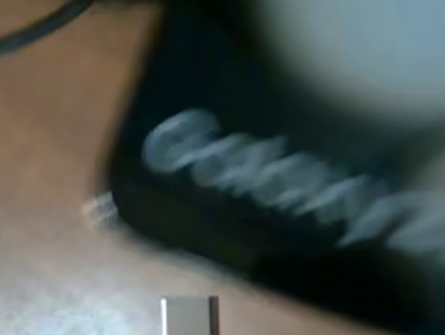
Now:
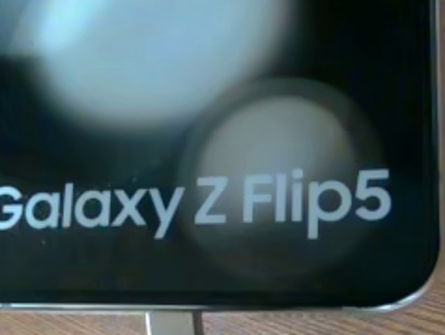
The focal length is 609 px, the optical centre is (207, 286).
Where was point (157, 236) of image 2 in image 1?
moved
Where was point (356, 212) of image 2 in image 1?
moved
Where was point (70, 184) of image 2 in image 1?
moved
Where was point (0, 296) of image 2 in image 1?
moved
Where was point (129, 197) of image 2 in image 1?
moved
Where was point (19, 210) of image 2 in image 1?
moved
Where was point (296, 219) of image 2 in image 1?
moved
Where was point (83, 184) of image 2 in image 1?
moved
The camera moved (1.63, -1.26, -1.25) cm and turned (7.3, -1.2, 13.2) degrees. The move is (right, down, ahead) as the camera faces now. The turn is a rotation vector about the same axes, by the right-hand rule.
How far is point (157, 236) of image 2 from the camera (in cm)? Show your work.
In image 1: it moved, so can't triangulate
Depth by eye ≈ 8.5 cm
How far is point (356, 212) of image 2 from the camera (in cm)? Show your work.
In image 1: it moved, so can't triangulate
Depth by eye ≈ 7.9 cm
